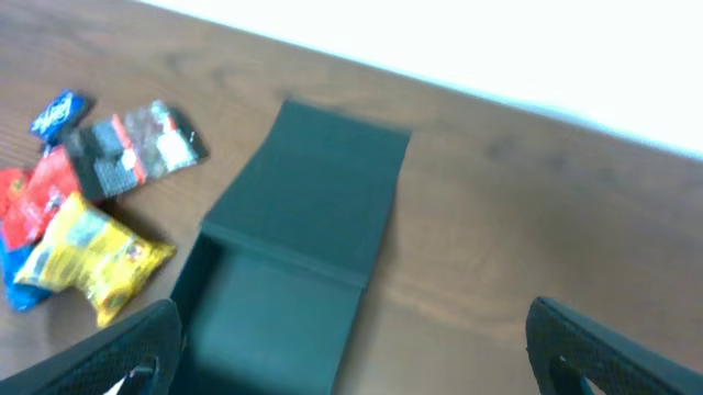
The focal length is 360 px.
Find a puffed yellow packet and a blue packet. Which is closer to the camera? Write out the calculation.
Puffed yellow packet: at (91, 257), depth ≈ 42.1 cm
Blue packet: at (69, 108), depth ≈ 52.9 cm
Comparison: 42.1 < 52.9
Answer: puffed yellow packet
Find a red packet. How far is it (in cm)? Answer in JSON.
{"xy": [52, 185], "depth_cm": 45.4}
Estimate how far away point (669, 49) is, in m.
0.43
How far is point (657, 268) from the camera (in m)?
0.47
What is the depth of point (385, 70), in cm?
57.7
